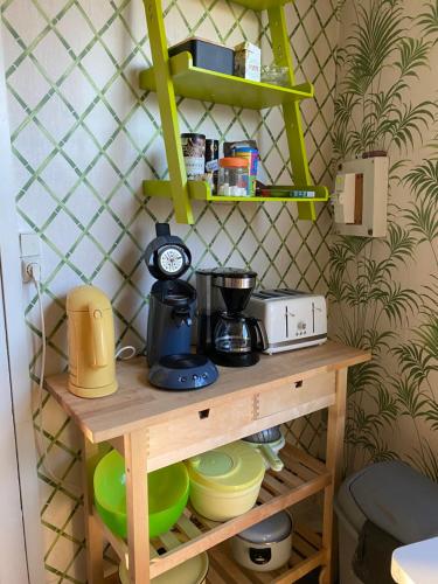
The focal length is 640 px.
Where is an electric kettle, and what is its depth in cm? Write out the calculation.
Location: (90, 342)
Opposite edges: (87, 286), (94, 396)
Apparent size = sqrt((94 - 87)^2 + (396 - 286)^2) = 110 px
Real size: about 27.3 cm
Depth = focal length * real size / apparent size = 640 * 27.3 / 110 = 158.8 cm
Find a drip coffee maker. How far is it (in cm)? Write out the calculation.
Location: (229, 318)
Opposite edges: (220, 268), (237, 366)
Apparent size = sqrt((237 - 220)^2 + (366 - 268)^2) = 99 px
Real size: about 28.5 cm
Depth = focal length * real size / apparent size = 640 * 28.5 / 99 = 184.2 cm
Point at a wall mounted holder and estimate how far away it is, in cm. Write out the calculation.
Location: (361, 197)
Opposite edges: (357, 236), (367, 158)
Apparent size = sqrt((367 - 357)^2 + (236 - 158)^2) = 79 px
Real size: about 25.7 cm
Depth = focal length * real size / apparent size = 640 * 25.7 / 79 = 208.2 cm
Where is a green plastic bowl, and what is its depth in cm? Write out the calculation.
Location: (158, 494)
Opposite edges: (95, 489), (186, 500)
Apparent size = sqrt((186 - 95)^2 + (500 - 489)^2) = 92 px
Real size: about 25.2 cm
Depth = focal length * real size / apparent size = 640 * 25.2 / 92 = 175.3 cm
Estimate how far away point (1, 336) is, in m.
1.642
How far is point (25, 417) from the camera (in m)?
1.709
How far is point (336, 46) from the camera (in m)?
2.197
